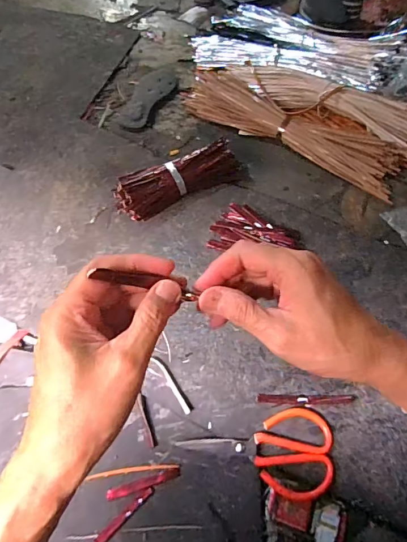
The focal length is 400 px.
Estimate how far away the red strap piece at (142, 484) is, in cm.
57.0
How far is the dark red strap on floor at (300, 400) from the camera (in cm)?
61.9
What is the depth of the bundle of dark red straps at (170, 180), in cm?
82.7
